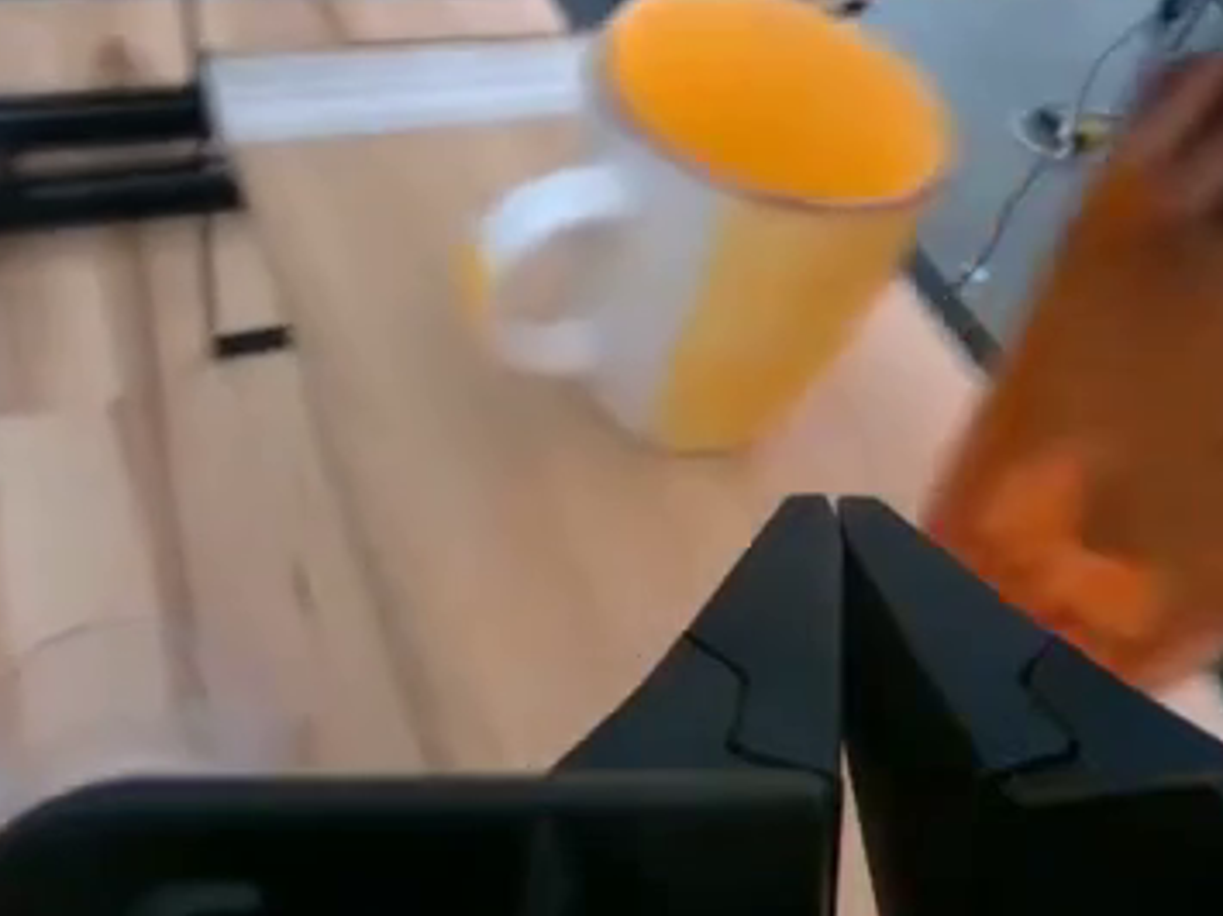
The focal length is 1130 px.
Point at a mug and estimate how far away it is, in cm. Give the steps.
Position in the image: (769, 129)
Opposite edges: (597, 389), (830, 19)
Apparent size = sqrt((830 - 597)^2 + (389 - 19)^2) = 437 px
Real size: about 11.1 cm
Distance = focal length * real size / apparent size = 1130 * 11.1 / 437 = 28.7 cm
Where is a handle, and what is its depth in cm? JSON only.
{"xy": [570, 201], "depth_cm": 24.2}
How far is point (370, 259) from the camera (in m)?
0.33
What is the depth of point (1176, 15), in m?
2.88
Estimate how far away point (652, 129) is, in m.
0.24
